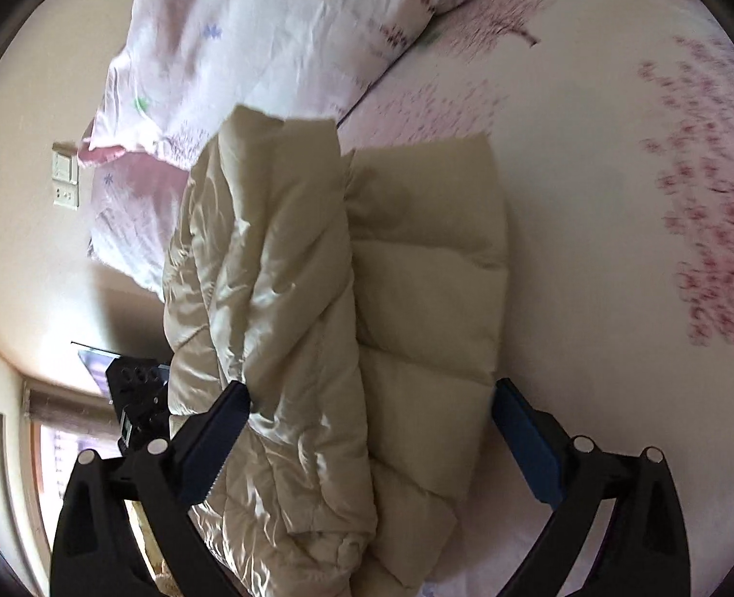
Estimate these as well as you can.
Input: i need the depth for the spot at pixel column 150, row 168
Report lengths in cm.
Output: 36.1 cm
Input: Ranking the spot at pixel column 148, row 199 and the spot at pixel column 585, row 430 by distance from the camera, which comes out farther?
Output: The spot at pixel column 148, row 199
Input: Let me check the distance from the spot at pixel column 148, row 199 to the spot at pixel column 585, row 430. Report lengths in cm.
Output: 59.1 cm
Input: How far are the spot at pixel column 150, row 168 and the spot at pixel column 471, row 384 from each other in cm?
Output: 53.7 cm
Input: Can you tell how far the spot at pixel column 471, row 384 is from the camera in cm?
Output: 10.5 cm
